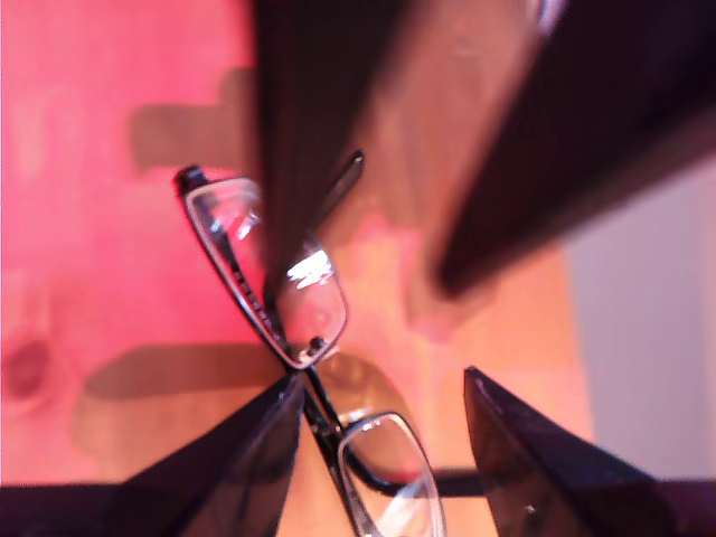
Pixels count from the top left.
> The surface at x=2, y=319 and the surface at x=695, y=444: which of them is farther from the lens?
the surface at x=695, y=444
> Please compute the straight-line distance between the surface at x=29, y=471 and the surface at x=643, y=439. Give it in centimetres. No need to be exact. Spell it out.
eighteen centimetres
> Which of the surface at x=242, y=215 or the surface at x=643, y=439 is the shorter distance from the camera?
the surface at x=242, y=215
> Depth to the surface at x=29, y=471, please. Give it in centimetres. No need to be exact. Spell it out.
thirteen centimetres
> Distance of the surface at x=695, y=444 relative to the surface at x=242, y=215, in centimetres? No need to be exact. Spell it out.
sixteen centimetres
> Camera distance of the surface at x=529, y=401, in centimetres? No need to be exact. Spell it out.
sixteen centimetres
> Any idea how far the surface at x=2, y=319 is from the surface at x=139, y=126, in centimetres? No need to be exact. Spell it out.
six centimetres
